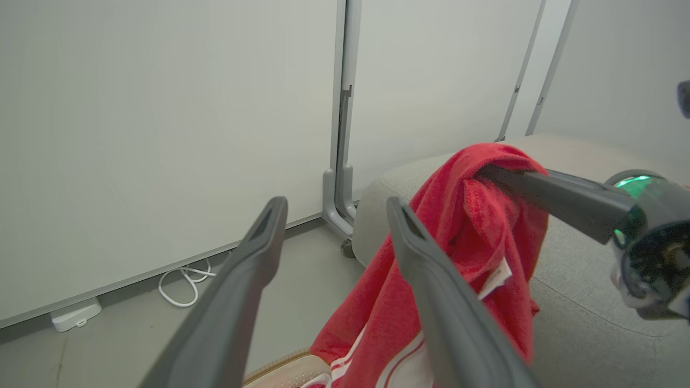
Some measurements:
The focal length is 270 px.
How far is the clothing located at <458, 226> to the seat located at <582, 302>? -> Around 309 mm.
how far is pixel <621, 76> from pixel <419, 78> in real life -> Around 829 mm.
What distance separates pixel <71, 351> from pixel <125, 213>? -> Around 320 mm.
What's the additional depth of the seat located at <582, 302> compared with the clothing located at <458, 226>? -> Around 166 mm.
